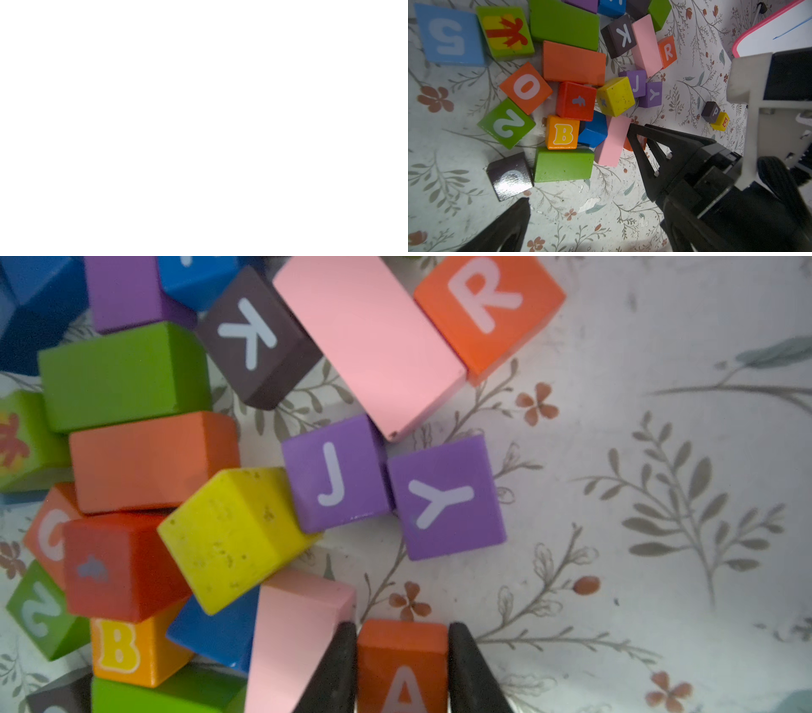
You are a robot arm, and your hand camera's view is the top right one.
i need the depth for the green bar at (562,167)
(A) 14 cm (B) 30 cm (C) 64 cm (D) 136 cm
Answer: (A) 14 cm
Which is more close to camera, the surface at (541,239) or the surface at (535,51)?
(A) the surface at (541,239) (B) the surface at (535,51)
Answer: (B) the surface at (535,51)
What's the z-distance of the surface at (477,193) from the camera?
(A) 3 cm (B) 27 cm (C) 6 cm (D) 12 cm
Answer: (D) 12 cm
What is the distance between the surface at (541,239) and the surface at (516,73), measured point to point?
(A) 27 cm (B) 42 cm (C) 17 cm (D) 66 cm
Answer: (C) 17 cm
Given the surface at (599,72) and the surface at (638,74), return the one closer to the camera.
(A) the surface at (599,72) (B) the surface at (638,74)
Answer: (A) the surface at (599,72)
